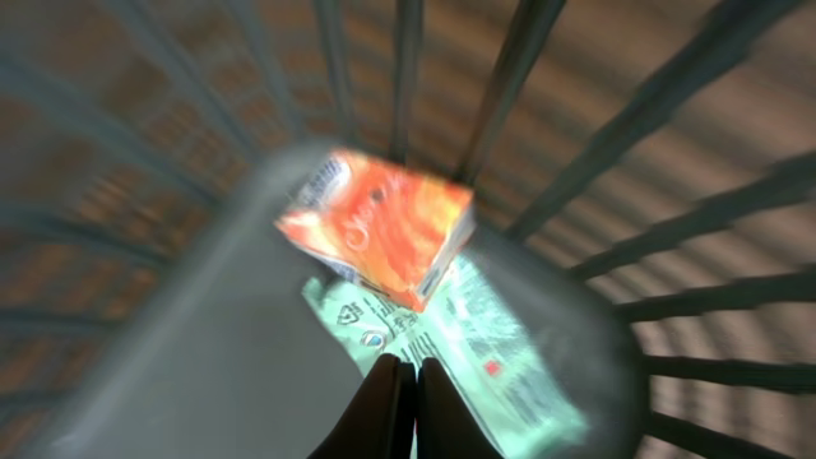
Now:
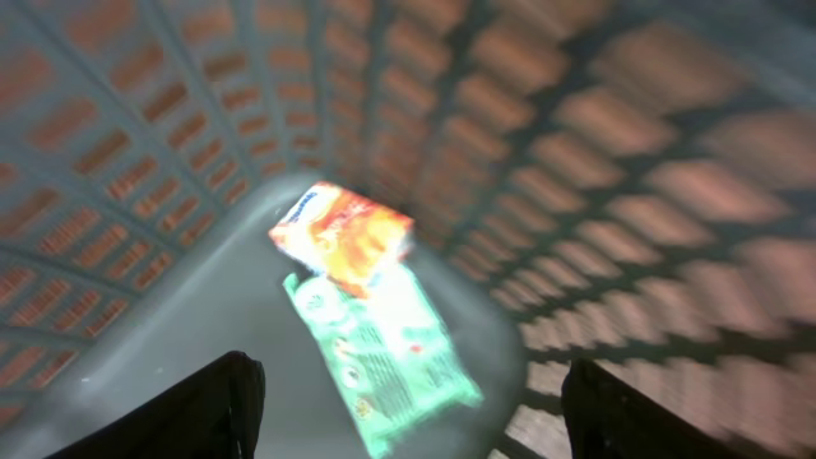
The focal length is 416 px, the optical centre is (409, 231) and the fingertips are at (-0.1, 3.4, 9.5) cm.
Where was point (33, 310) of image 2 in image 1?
out of view
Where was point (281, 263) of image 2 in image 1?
[297, 263]
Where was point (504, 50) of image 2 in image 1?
out of view
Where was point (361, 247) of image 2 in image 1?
[406, 238]
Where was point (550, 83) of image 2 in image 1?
out of view
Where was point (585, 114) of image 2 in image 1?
out of view
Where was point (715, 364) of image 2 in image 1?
out of view
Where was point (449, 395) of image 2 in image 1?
[547, 432]
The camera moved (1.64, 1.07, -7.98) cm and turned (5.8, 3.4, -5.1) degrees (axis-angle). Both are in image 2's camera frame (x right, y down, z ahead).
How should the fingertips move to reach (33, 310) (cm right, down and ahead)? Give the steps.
Match in image 1: out of view, so can't triangulate
Depth ≈ 21.8 cm
Right of the camera ≈ -20.0 cm
Down from the camera ≈ 4.2 cm
Offset = (right, down, depth) − fingertips = (-20.0, 4.2, 21.8) − (-0.1, 3.4, 9.5) = (-19.9, 0.8, 12.3) cm
Between the fingers? no
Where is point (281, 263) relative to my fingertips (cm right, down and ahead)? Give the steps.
Match in image 1: (297, 263)
Lens distortion: small
Without the rotation = (297, 263) rotated by (-5.8, -3.4, 5.1) degrees = (264, 295)
Disparity in y = 295 − 263 = 32 px
Pixels from centre = 295 − 231 = 64 px
Depth = (focal length × move down − pixels from centre × move ahead) / disparity = (416 × 1.07 − 64 × (-7.98)) / 32 = (445.12 − (-510.72)) / 32 = 955.84 / 32 = 29.9 cm
Right of the camera = (x − centre x) × depth / focal length = (281 − 409) × 29.9 / 416 = -9.2 cm
Down from the camera = (y − centre y) × depth / focal length = (263 − 231) × 29.9 / 416 = 2.3 cm
Offset = (right, down, depth) − fingertips = (-9.2, 2.3, 29.9) − (-0.1, 3.4, 9.5) = (-9.1, -1.1, 20.4) cm
Between the fingers? no
